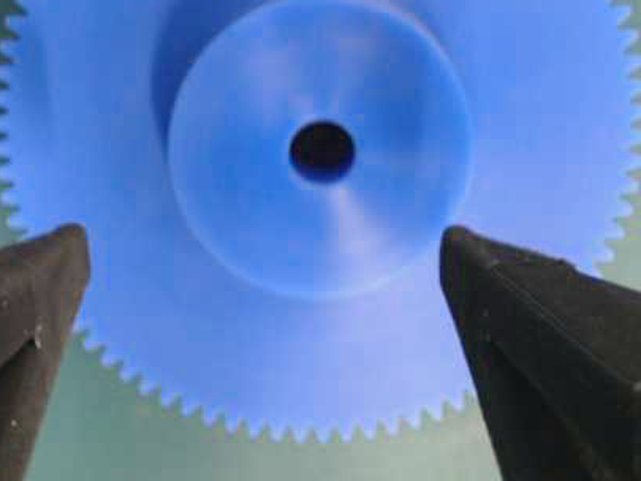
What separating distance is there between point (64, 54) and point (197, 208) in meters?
0.038

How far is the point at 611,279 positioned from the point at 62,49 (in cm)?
11.8

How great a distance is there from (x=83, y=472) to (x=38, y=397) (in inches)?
2.78

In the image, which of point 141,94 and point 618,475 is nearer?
point 618,475

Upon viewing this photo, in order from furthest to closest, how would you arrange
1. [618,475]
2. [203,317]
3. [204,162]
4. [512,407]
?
[203,317] → [204,162] → [512,407] → [618,475]

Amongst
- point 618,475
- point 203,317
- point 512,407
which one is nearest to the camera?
point 618,475

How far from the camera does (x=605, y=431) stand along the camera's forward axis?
10.1 cm

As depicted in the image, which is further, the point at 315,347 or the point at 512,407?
the point at 315,347

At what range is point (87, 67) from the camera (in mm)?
182

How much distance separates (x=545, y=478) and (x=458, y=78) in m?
0.073

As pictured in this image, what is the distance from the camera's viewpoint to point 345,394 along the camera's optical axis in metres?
0.206

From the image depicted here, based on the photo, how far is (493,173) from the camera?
186mm

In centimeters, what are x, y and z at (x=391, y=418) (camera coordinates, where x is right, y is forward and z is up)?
(1.5, 20.8, -3.6)

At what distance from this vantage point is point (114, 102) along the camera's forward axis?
184mm

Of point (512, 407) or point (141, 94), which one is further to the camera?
point (141, 94)

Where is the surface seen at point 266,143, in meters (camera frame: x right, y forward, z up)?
(-0.009, 0.173, 0.017)

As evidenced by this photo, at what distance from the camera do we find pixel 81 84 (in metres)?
0.183

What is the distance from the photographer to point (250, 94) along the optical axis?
171 millimetres

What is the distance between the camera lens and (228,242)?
0.179m

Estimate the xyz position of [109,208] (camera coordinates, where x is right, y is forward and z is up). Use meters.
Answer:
(-0.040, 0.190, 0.006)

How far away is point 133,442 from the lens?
210 mm

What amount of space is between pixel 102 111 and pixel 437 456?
3.93 inches

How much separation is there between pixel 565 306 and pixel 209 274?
0.091 metres
